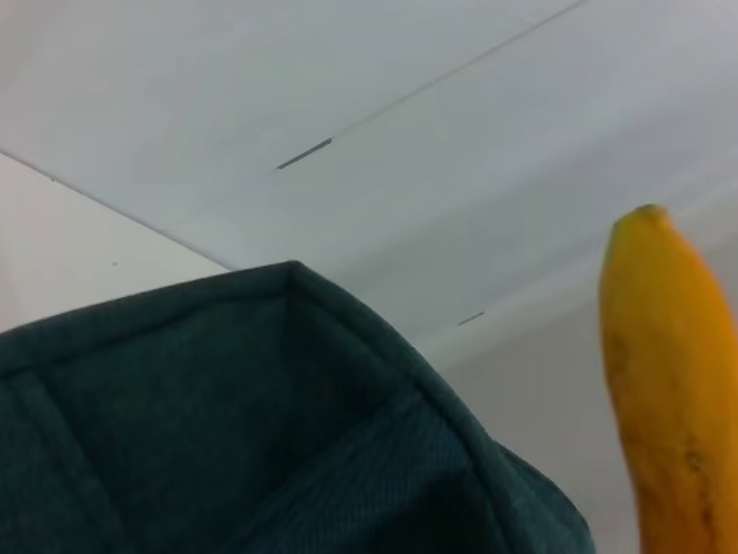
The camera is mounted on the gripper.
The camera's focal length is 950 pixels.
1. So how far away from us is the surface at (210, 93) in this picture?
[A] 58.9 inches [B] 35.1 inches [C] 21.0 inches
[C]
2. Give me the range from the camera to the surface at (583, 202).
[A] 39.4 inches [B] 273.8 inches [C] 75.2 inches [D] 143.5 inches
[A]
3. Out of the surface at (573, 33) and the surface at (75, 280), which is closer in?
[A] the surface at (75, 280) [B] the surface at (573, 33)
[A]
